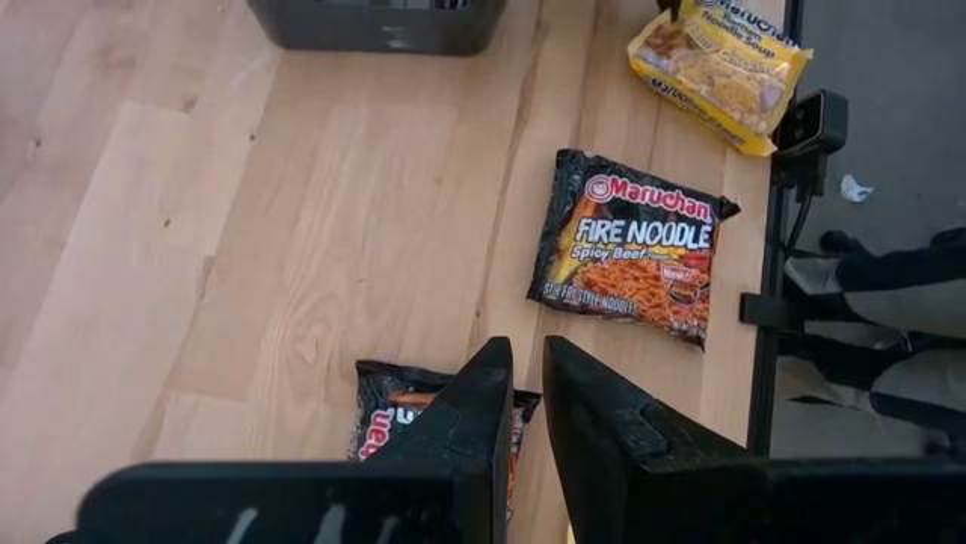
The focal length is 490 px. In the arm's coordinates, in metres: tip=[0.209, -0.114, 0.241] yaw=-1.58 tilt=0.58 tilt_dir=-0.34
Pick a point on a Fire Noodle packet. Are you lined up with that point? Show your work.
Fire Noodle packet: at (628, 234)
Spot straight below the gripper: (430, 369)
Offset right in the image ~ 0.141 m
Offset up in the image ~ 0.098 m
Image right, in the arm's axes = (cos(yaw), sin(yaw)) = (cos(-1.58), sin(-1.58)) = (-0.009, -1.000)
Image up, in the arm's axes = (-sin(yaw), cos(yaw)) = (1.000, -0.009)
Move = offset right * image right + offset up * image up = 0.141 * (-0.009, -1.000) + 0.098 * (1.000, -0.009) = (0.097, -0.142) m
New position = tip + move = (0.209, -0.114) + (0.097, -0.142) = (0.306, -0.256) m
Distance to move = sqrt(0.097**2 + (-0.142)**2) = 0.172 m
Lined up (within 0.02 m)? 0.172 >= 0.02, so no
